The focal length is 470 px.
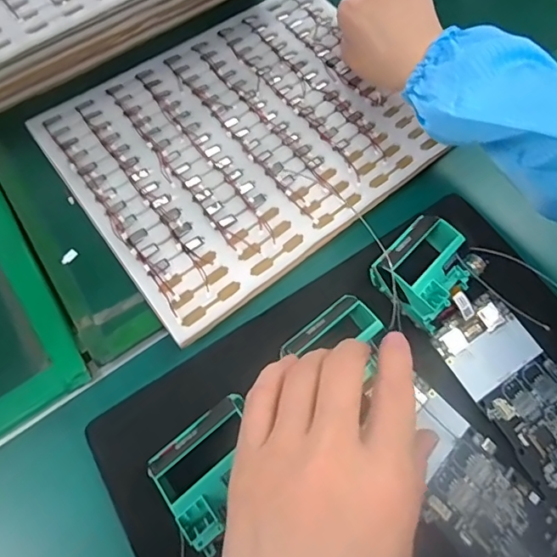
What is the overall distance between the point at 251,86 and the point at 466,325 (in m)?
0.271

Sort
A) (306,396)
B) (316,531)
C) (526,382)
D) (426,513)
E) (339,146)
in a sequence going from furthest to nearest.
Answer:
(339,146) > (526,382) > (426,513) > (306,396) > (316,531)

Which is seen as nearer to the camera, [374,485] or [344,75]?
[374,485]

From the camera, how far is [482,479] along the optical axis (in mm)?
335

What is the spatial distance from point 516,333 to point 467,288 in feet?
0.152

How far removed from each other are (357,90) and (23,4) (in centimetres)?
28.9

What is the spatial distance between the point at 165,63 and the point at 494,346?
0.366m

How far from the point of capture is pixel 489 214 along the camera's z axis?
45.0 centimetres

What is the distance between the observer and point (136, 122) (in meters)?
0.390

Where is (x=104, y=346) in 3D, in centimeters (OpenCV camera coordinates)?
(-12.3, 4.5, 34.1)

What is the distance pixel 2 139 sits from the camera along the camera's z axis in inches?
15.09

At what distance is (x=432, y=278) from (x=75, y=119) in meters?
0.317

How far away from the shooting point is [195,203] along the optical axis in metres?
0.371

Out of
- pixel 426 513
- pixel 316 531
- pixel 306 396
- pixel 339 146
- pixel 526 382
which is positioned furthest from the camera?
pixel 339 146

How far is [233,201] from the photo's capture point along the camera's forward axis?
0.375 m

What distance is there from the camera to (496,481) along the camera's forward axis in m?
0.335

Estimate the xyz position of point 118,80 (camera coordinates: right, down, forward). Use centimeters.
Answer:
(-14.9, -18.4, 41.1)

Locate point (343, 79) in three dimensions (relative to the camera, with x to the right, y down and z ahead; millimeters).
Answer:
(61, -189, 424)

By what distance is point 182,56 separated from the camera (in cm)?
42.0

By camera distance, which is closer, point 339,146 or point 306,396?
point 306,396

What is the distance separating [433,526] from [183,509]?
153 millimetres

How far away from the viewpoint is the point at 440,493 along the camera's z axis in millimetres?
330
